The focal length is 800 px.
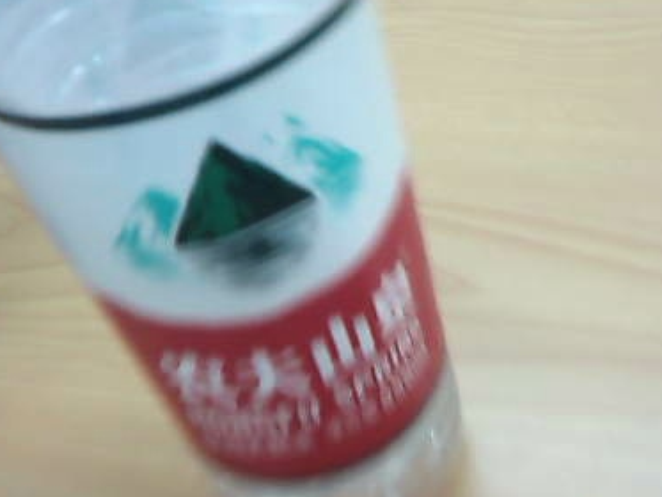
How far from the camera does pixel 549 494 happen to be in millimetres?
189

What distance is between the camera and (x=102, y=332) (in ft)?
0.874

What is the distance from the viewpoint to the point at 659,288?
224mm

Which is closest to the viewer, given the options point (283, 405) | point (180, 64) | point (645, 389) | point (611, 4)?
point (180, 64)

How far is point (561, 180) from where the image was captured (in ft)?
0.875

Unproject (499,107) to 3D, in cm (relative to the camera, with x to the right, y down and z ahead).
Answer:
(6.4, -5.4, 30.4)

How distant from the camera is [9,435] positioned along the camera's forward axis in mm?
244

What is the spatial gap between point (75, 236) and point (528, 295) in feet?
0.482

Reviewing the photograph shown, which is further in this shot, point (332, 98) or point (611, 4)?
point (611, 4)

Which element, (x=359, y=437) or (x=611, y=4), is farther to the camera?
(x=611, y=4)

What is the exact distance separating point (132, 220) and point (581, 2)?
0.287 meters

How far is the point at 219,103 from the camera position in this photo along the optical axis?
0.103 metres

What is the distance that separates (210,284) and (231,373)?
2.2cm

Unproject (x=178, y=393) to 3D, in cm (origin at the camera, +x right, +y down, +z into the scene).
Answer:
(-2.8, 2.6, 15.0)

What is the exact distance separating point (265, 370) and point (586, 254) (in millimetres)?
136

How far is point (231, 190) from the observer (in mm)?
112

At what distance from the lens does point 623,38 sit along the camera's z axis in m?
0.319

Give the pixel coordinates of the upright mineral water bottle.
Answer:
[242, 231]
